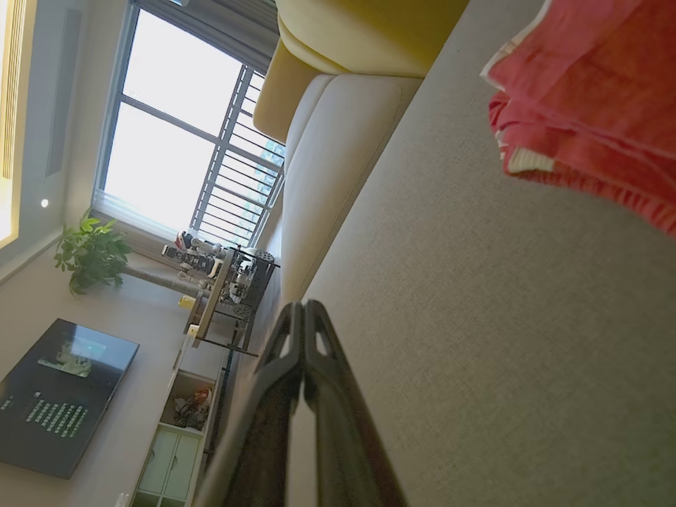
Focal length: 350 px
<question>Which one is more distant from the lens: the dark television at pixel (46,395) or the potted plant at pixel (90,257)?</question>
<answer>The potted plant</answer>
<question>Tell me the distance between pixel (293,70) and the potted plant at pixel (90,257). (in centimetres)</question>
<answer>263 cm</answer>
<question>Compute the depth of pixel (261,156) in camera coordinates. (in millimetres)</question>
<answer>4181 mm</answer>
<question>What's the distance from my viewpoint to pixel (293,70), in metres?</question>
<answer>2.73 m</answer>
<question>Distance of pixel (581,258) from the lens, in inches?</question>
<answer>6 in</answer>
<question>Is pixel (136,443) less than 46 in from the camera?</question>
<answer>No</answer>
